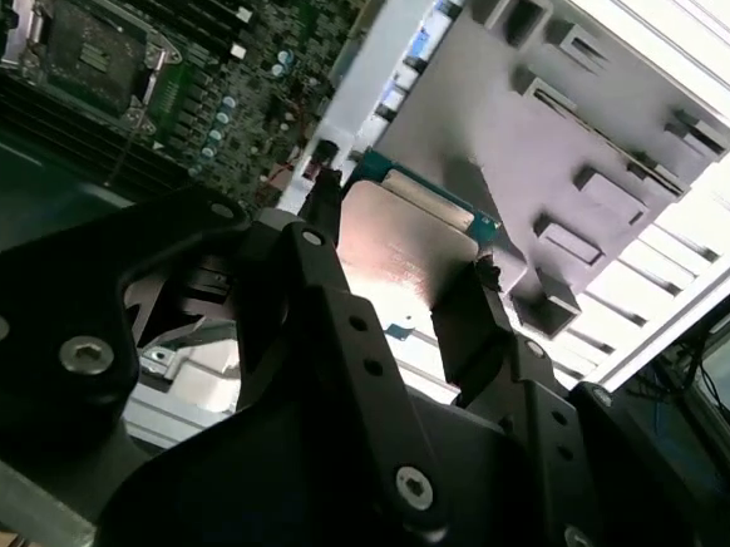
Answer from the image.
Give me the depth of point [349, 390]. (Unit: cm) 7.1 cm
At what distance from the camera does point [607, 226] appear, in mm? 398 mm
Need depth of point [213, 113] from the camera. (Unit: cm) 34.9 cm
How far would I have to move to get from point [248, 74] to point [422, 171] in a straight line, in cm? 14.2 cm
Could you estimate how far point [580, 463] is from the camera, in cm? 8.3 cm
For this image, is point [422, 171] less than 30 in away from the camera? yes
